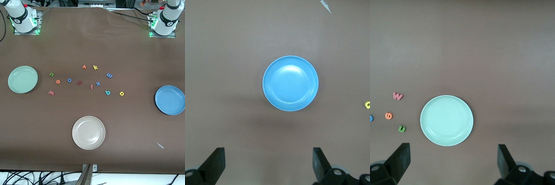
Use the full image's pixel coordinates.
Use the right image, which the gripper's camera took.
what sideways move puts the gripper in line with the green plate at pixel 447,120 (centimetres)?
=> 5.5 left
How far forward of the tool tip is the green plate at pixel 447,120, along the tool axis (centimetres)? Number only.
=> 40.7
